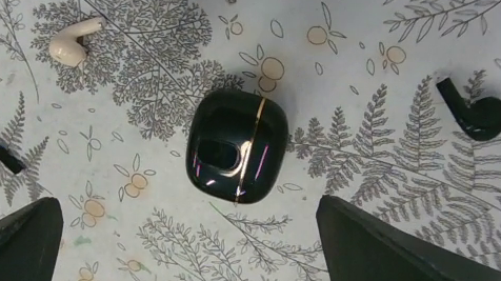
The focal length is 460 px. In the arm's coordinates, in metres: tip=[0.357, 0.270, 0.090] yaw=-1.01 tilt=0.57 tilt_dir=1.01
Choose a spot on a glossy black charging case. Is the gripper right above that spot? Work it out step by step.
Glossy black charging case: at (238, 127)
Going straight down, the gripper lands at: (227, 145)
Error right in the image ~ 0.005 m
Error up in the image ~ 0.008 m
Image right, in the arm's axes = (cos(yaw), sin(yaw)) = (cos(-1.01), sin(-1.01)) = (0.532, -0.847)
Image up, in the arm's axes = (-sin(yaw), cos(yaw)) = (0.847, 0.532)
Move = error right * image right + error up * image up = 0.005 * (0.532, -0.847) + 0.008 * (0.847, 0.532) = (0.009, 0.000) m
Target = tip + move = (0.357, 0.270) + (0.009, 0.000) = (0.366, 0.270) m
Distance to move = sqrt(0.009**2 + 0.000**2) = 0.009 m
Lined up (within 0.02 m)? 0.009 < 0.02, so yes
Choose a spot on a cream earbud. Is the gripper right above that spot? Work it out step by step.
Cream earbud: at (67, 52)
Going straight down, the gripper lands at: (227, 145)
Error right in the image ~ -0.082 m
Error up in the image ~ 0.037 m
Image right, in the arm's axes = (cos(yaw), sin(yaw)) = (cos(-1.01), sin(-1.01)) = (0.532, -0.847)
Image up, in the arm's axes = (-sin(yaw), cos(yaw)) = (0.847, 0.532)
Move = error right * image right + error up * image up = -0.082 * (0.532, -0.847) + 0.037 * (0.847, 0.532) = (-0.012, 0.089) m
Target = tip + move = (0.357, 0.270) + (-0.012, 0.089) = (0.345, 0.359) m
Distance to move = sqrt((-0.012)**2 + 0.089**2) = 0.090 m
Lined up (within 0.02 m)? 0.090 >= 0.02, so no
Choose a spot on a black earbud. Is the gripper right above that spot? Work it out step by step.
Black earbud: at (483, 115)
Going straight down, the gripper lands at: (227, 145)
Error right in the image ~ 0.103 m
Error up in the image ~ 0.017 m
Image right, in the arm's axes = (cos(yaw), sin(yaw)) = (cos(-1.01), sin(-1.01)) = (0.532, -0.847)
Image up, in the arm's axes = (-sin(yaw), cos(yaw)) = (0.847, 0.532)
Move = error right * image right + error up * image up = 0.103 * (0.532, -0.847) + 0.017 * (0.847, 0.532) = (0.069, -0.078) m
Target = tip + move = (0.357, 0.270) + (0.069, -0.078) = (0.426, 0.192) m
Distance to move = sqrt(0.069**2 + (-0.078)**2) = 0.104 m
Lined up (within 0.02 m)? 0.104 >= 0.02, so no
